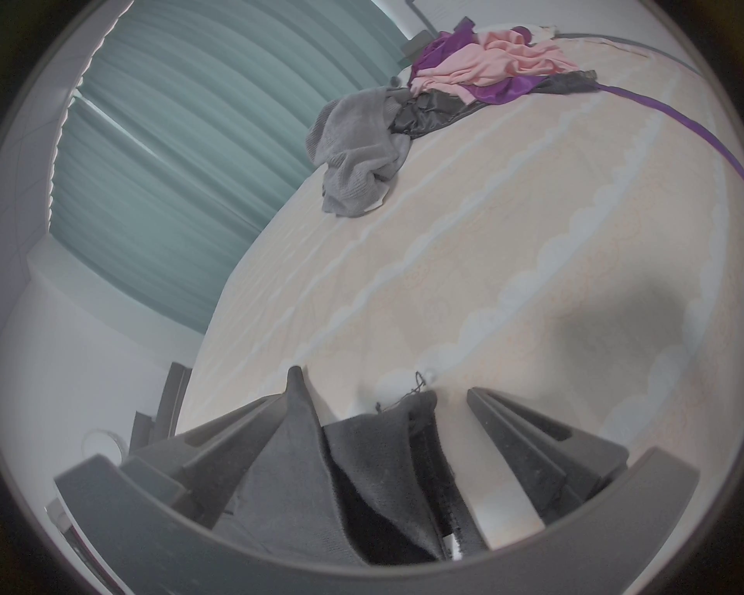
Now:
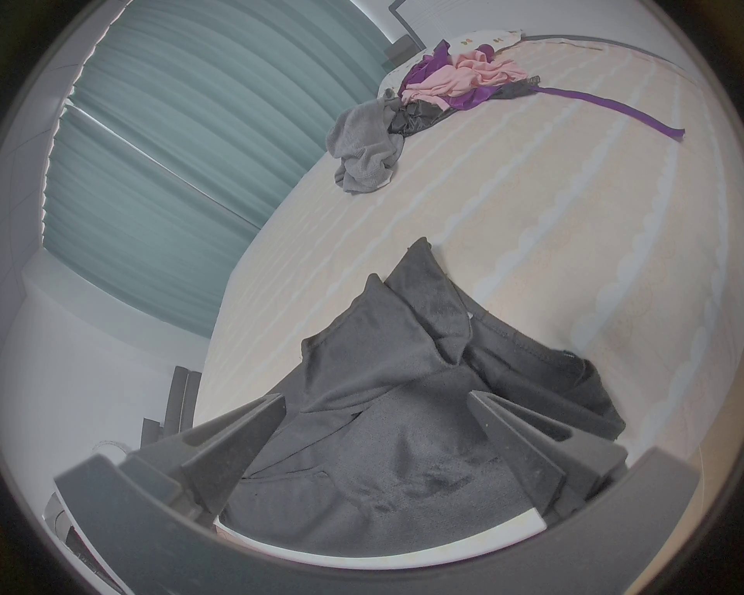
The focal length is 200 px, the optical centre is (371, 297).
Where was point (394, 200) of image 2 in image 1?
[382, 240]
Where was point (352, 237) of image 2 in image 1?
[319, 290]
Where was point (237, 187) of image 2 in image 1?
[239, 187]
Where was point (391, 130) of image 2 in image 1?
[394, 129]
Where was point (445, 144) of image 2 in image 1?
[470, 150]
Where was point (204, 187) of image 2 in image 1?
[206, 185]
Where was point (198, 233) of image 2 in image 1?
[199, 232]
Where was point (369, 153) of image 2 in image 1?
[352, 160]
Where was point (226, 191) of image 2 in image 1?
[228, 191]
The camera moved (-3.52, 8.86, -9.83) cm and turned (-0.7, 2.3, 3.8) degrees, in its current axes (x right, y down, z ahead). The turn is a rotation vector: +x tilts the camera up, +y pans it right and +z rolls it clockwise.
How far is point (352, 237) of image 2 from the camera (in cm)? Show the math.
In image 1: (319, 290)
Lens distortion: small
With the camera's turn undone = (319, 290) rotated by (0.7, -2.3, -3.8) degrees = (310, 291)
Disparity in y = 291 - 237 = 54 px
Pixels from centre = 291 - 297 = -6 px
Depth = (focal length · move down - pixels from centre · move ahead) / disparity = (200 · 8.86 - (-6) · (-9.83)) / 54 = (1772 - 58.98) / 54 = 1713.02 / 54 = 31.7 cm
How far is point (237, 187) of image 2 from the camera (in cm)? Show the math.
In image 1: (239, 187)
Lens distortion: too large to triangulate
Depth ≈ 122.2 cm
